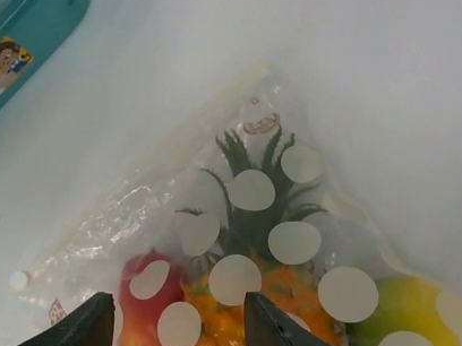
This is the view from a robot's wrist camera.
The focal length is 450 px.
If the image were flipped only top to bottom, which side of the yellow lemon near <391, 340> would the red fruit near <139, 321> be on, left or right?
Left
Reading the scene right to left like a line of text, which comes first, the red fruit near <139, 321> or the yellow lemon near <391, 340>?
The yellow lemon
